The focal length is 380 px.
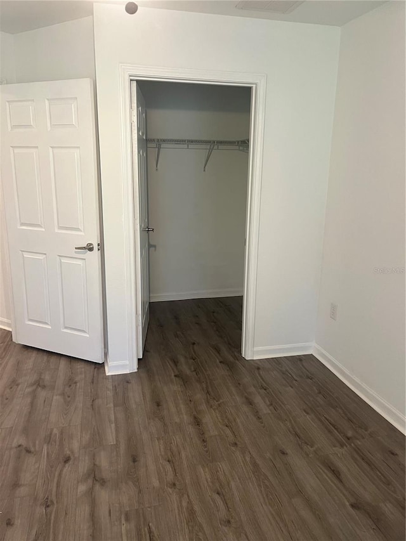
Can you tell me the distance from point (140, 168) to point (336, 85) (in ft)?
5.34

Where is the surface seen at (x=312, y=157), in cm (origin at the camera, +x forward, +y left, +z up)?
(294, -84, 87)

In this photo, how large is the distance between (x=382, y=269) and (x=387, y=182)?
0.55 metres

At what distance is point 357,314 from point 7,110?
300 centimetres

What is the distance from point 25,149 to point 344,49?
2454mm

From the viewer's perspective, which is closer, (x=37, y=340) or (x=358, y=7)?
(x=358, y=7)

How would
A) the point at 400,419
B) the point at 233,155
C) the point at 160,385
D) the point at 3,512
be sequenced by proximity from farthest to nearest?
the point at 233,155 > the point at 160,385 > the point at 400,419 > the point at 3,512

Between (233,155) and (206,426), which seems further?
(233,155)

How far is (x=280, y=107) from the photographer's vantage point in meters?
2.79

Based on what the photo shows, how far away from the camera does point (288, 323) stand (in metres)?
3.23

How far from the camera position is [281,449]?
7.11 feet

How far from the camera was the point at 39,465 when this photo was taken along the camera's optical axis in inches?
79.2

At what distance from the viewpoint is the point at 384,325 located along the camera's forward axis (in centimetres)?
247

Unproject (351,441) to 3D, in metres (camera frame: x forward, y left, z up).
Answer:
(2.24, -0.87, -1.00)

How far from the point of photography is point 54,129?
2.76 m

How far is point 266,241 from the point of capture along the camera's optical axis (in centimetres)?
300

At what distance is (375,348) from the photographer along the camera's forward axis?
2.56 metres

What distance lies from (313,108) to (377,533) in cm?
264

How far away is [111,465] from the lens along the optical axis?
79.7 inches

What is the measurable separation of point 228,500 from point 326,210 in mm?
2179

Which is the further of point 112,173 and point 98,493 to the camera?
point 112,173

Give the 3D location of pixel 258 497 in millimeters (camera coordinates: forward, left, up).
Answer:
(1843, -267, -1094)

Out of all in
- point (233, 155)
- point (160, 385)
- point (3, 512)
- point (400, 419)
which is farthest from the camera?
point (233, 155)
